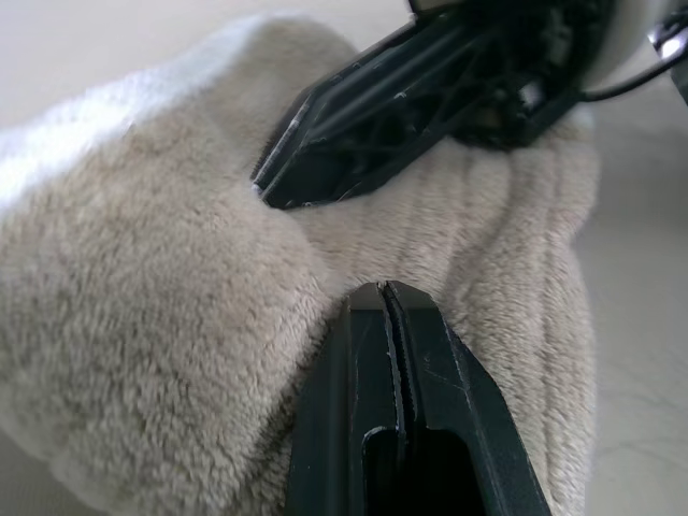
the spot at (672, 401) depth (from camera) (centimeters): 10.3
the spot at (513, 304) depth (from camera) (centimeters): 9.0
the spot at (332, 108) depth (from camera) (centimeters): 9.5
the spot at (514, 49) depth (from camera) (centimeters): 10.8
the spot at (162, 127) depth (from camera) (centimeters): 8.6
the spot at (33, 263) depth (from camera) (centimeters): 6.3
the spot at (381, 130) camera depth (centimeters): 10.3
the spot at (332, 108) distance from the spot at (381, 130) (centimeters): 1.4
